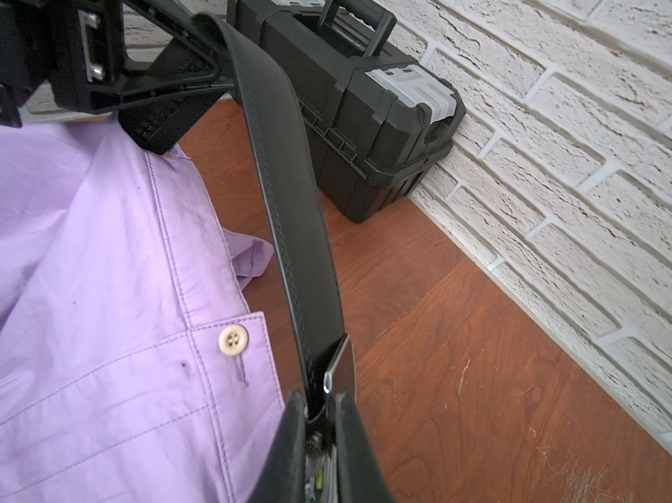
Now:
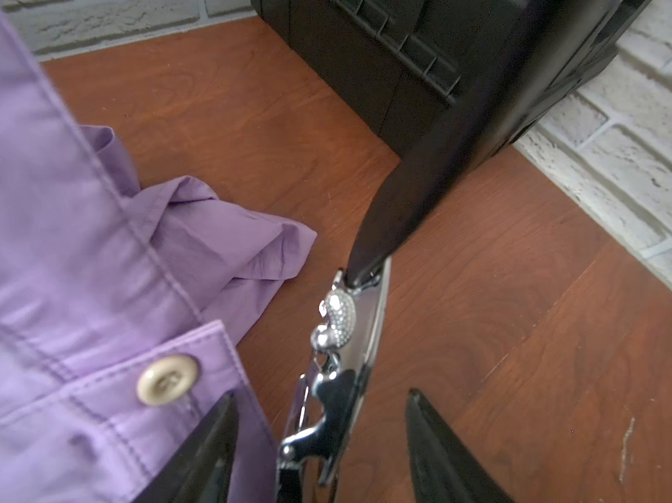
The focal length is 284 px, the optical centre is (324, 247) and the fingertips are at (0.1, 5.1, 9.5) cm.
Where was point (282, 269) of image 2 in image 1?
[251, 270]
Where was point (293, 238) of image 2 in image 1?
[259, 250]
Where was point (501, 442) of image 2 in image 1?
[387, 372]
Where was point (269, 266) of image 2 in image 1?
[242, 267]
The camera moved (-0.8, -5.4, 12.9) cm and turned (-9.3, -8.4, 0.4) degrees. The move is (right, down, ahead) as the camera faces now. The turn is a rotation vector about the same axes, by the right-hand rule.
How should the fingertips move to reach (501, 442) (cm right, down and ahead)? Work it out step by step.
Same point in image 1: (387, 372)
Lens distortion: small
With the camera's turn undone = (387, 372) rotated by (9.3, 8.4, -0.4) degrees = (428, 324)
Shift in y = 324 − 442 = -118 px
Pixels from centre = 324 − 247 = 77 px
Depth = (focal length × move down − pixels from centre × move ahead) ÷ shift = (284 × (-5.4) − 77 × 12.9) ÷ (-118) = (-1533.6 − 993.3) ÷ (-118) = -2526.9 ÷ (-118) = 21.4 cm
Right of the camera ≈ 13.4 cm
Down from the camera ≈ 13.8 cm
Offset = (right, down, depth) − fingertips = (13.4, 13.8, 21.4) − (0.1, 5.1, 9.5) = (13.3, 8.7, 11.9) cm
Between the fingers? no
